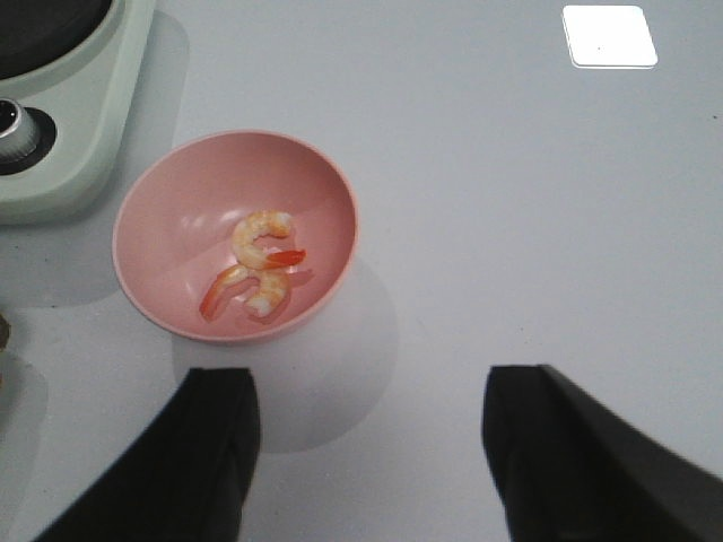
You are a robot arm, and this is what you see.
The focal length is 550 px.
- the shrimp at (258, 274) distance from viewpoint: 34.2 centimeters
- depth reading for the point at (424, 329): 34.3 centimeters
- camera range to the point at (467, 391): 32.7 centimeters
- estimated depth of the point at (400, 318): 34.6 centimeters
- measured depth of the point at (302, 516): 29.7 centimeters
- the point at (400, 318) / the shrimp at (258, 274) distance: 9.2 centimeters
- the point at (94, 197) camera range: 35.2 centimeters
